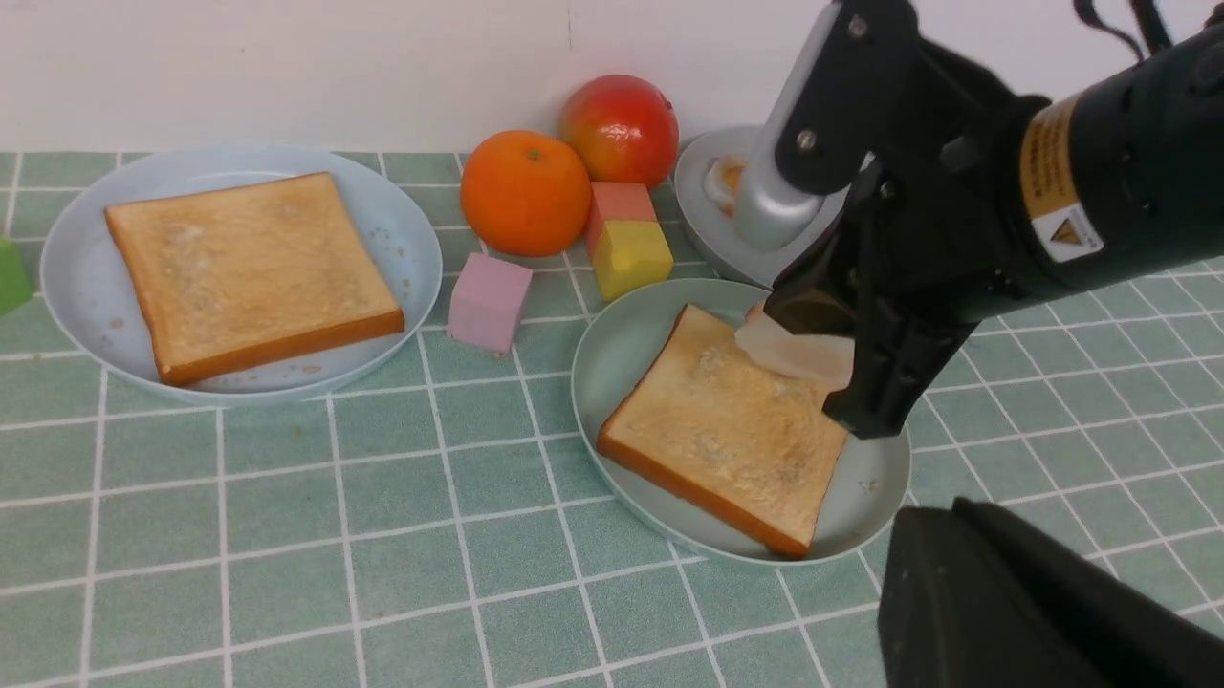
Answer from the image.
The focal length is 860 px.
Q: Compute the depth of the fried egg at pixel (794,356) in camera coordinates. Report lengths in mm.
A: About 430 mm
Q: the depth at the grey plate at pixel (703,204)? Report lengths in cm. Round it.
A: About 58 cm
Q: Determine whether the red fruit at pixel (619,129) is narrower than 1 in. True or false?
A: False
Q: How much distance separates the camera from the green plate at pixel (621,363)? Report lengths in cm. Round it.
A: About 47 cm
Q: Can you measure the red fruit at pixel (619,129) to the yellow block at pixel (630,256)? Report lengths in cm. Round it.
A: About 9 cm
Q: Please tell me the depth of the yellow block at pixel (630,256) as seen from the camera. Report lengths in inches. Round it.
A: About 19 in
